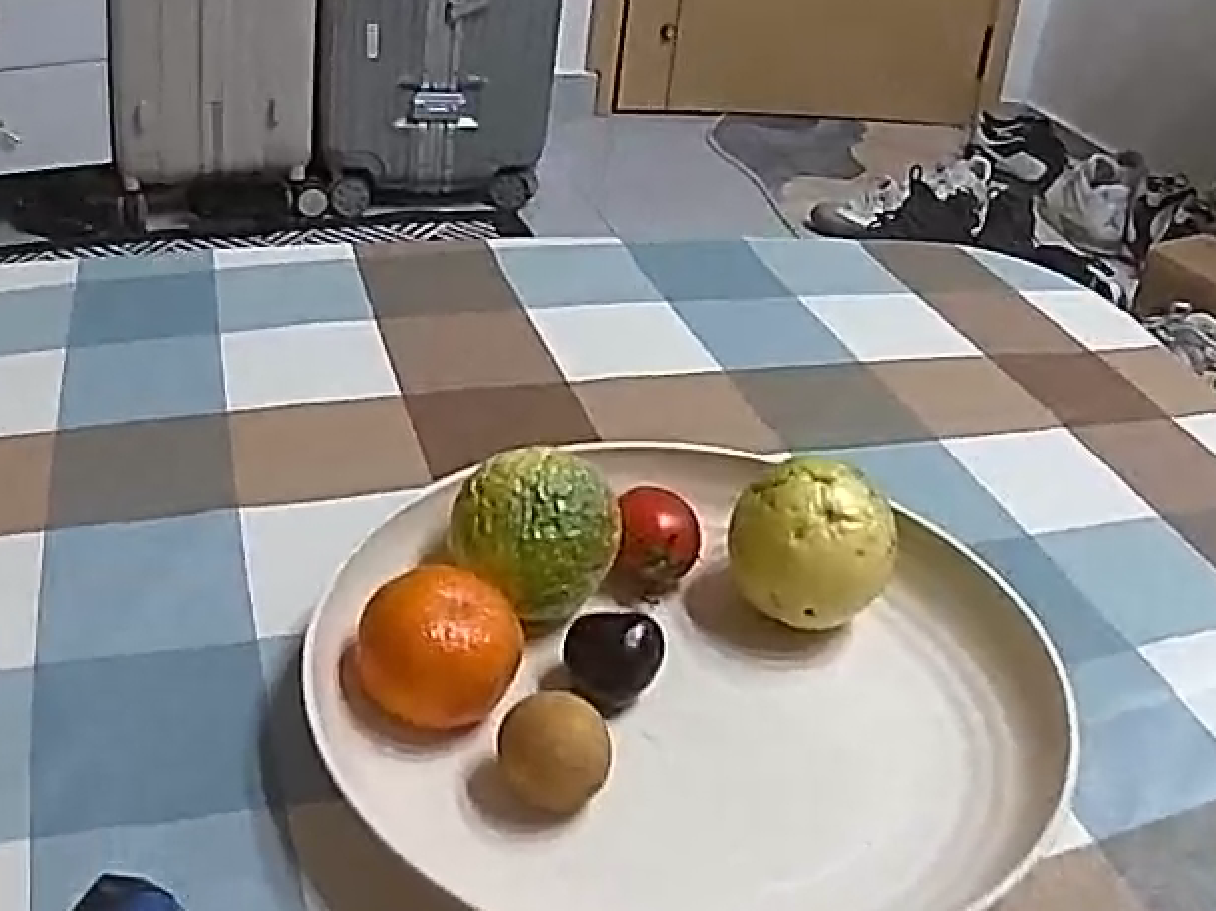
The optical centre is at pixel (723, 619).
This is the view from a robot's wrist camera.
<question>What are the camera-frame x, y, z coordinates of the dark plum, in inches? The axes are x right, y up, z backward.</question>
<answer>(-0.8, -1.2, -12.5)</answer>
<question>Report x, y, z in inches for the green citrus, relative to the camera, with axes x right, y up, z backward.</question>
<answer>(-1.7, 0.3, -12.8)</answer>
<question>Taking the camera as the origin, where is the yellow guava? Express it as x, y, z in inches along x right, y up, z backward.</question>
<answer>(1.3, -0.1, -13.2)</answer>
